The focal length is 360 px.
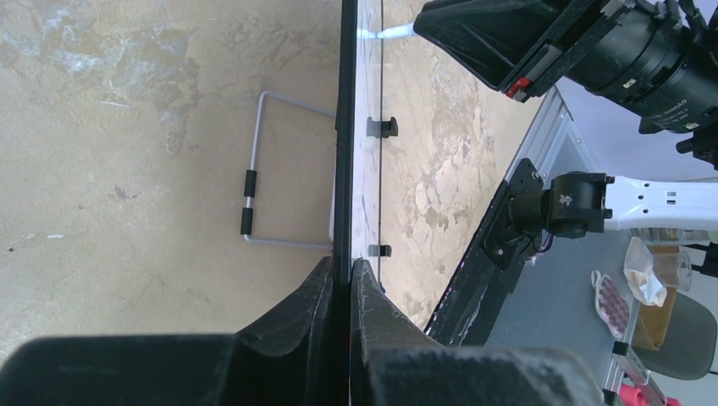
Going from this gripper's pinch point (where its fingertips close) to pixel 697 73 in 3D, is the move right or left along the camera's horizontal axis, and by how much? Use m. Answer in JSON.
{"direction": "right", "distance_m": 0.214}

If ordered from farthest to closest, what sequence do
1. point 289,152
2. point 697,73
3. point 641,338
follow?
point 641,338
point 289,152
point 697,73

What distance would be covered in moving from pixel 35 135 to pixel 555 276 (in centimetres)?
75.1

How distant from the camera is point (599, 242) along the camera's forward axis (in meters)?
0.783

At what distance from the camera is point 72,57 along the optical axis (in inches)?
11.16

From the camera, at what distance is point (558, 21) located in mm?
216

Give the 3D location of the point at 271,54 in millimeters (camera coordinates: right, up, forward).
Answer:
(-99, 160, 382)

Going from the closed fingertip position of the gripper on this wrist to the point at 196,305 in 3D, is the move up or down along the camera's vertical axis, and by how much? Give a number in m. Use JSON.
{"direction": "down", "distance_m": 0.065}

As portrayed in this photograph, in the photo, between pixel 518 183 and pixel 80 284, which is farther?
pixel 518 183

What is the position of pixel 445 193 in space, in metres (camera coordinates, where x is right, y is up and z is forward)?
(0.117, 0.019, 0.527)

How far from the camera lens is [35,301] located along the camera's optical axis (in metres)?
0.263

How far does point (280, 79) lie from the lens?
0.386 m

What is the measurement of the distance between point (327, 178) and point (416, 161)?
0.144 m

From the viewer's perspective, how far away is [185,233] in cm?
32.4

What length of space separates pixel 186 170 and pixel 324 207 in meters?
0.146

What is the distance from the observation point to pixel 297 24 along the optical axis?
402 millimetres

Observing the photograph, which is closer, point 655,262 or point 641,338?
point 655,262

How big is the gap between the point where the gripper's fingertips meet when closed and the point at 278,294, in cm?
24.5

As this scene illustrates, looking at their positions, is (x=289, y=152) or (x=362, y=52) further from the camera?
(x=289, y=152)

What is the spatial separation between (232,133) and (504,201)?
43.5 cm

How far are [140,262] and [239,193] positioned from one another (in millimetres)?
103

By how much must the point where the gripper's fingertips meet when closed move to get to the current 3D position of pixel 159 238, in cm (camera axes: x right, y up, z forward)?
(-16.9, -0.3, 16.3)

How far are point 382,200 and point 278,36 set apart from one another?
0.220 metres

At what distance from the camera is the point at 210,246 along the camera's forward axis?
0.336 metres

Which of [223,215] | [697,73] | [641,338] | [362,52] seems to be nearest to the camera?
[362,52]

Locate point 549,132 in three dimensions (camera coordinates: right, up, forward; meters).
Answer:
(0.359, 0.143, 0.700)

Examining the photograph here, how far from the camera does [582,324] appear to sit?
2.371 feet
